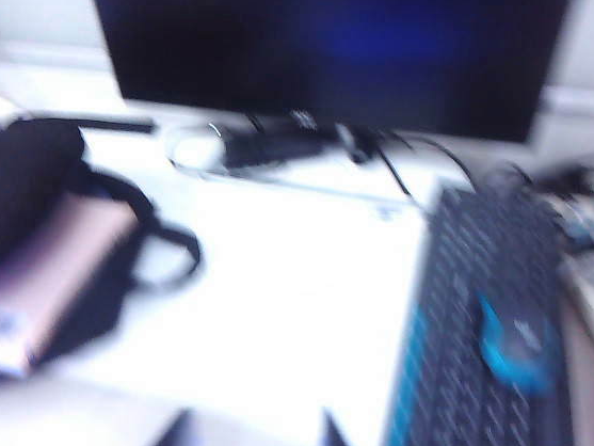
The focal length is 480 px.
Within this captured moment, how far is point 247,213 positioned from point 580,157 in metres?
0.433

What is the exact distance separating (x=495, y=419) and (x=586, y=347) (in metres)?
0.198

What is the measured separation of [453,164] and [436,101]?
0.150m

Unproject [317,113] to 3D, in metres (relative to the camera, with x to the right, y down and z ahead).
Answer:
(0.025, -0.133, 0.590)

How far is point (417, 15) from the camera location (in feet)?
1.567

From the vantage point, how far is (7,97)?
867mm

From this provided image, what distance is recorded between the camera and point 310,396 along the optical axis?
1.378 ft

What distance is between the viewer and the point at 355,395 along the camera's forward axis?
1.372 feet

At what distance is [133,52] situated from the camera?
622 millimetres

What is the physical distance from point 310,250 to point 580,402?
306 mm

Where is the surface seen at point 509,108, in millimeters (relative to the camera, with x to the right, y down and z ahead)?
(222, -120, 507)

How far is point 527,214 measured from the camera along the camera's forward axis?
0.545 meters

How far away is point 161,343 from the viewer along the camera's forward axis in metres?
0.469

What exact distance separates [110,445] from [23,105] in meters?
0.659

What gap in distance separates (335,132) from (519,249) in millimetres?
302

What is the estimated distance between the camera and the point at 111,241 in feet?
1.723

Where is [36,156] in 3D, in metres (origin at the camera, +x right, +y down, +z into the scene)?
(-0.266, -0.068, 0.504)

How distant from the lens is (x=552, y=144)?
0.622 metres
